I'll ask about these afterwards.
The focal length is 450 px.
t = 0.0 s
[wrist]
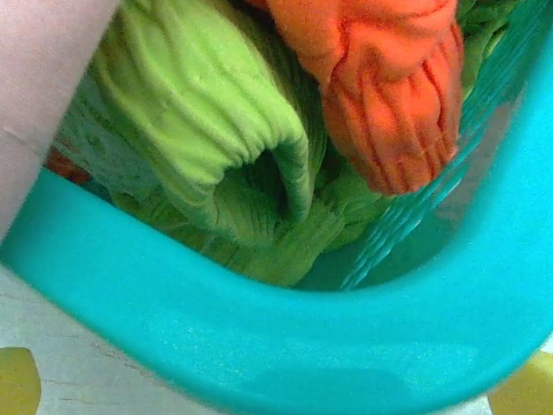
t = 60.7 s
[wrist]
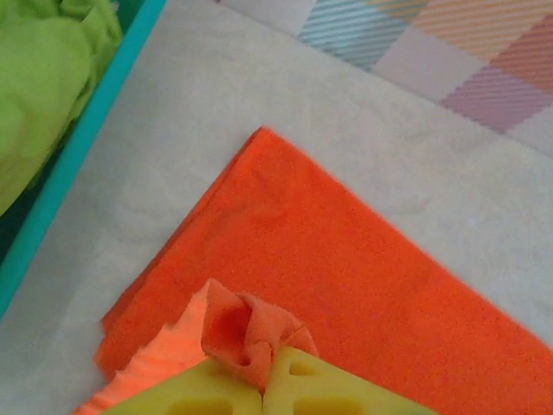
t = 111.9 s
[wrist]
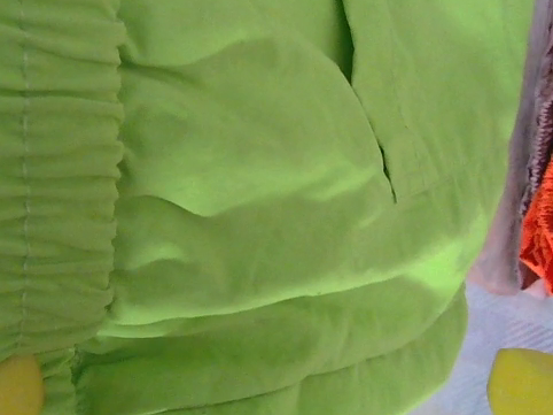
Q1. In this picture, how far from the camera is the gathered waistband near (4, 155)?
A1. 0.080 meters

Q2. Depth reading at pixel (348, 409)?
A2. 0.156 meters

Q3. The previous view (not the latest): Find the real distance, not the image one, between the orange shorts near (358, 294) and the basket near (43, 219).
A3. 0.267 meters

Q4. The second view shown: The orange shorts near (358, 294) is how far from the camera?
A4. 0.407 meters

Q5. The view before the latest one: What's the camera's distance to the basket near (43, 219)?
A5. 0.255 meters

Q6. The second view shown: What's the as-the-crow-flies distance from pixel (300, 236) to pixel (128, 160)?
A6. 0.165 meters

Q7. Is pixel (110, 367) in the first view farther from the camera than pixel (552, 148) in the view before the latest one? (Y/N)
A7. N

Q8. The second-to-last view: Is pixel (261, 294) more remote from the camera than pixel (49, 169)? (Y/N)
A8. Y

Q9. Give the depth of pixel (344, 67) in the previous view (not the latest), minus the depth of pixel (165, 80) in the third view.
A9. 0.378 meters

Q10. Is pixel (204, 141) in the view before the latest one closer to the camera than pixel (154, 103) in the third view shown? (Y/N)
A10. N

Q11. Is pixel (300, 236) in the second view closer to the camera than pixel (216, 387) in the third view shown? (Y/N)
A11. N

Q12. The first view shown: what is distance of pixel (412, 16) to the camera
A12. 0.072 meters

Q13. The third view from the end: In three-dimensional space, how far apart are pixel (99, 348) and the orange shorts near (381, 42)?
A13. 0.130 meters

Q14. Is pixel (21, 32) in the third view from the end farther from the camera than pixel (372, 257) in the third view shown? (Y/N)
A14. N

